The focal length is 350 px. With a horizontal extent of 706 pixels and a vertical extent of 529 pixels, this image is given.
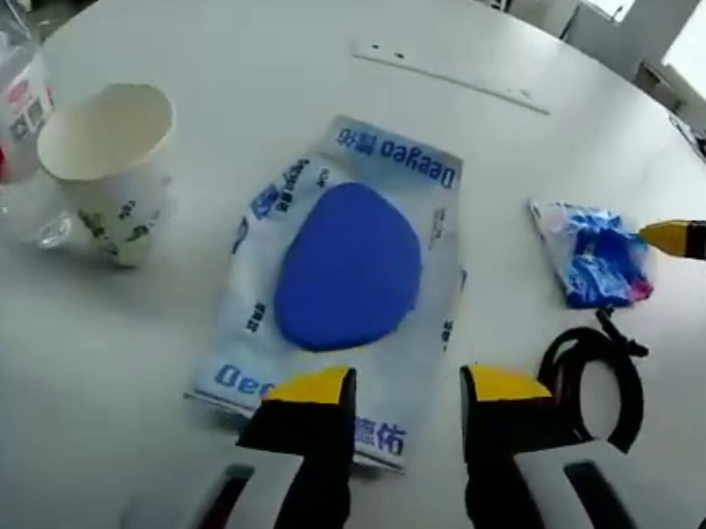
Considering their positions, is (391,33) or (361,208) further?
(391,33)

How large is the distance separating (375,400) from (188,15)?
47.0 centimetres

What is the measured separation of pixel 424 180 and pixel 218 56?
0.812ft

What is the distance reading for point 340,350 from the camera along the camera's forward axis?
171 mm

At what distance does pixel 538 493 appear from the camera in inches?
1.97

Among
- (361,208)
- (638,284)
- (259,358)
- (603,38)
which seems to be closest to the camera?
(259,358)

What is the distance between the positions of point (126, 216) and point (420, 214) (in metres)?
0.174

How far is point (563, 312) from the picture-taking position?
217 mm

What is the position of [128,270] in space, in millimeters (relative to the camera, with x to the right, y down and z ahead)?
(-128, 8, 166)

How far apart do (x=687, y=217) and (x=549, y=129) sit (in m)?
0.336

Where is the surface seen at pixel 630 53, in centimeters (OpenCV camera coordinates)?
(122.4, -92.9, 94.9)

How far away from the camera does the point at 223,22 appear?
326 mm

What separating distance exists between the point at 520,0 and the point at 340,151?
333.6 cm

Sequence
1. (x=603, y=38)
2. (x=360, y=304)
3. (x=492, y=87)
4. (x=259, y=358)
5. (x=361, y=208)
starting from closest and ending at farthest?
(x=259, y=358)
(x=360, y=304)
(x=361, y=208)
(x=492, y=87)
(x=603, y=38)

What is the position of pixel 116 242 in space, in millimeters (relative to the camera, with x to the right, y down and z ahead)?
(-117, -6, 141)

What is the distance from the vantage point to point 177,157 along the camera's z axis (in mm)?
212

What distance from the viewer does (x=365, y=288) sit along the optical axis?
0.604 ft

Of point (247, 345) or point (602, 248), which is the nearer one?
point (247, 345)

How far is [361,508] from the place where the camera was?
134 mm

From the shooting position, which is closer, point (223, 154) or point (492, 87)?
point (223, 154)

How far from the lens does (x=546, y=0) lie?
6.886 feet

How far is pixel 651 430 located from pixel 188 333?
1.075 ft

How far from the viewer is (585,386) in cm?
18.9
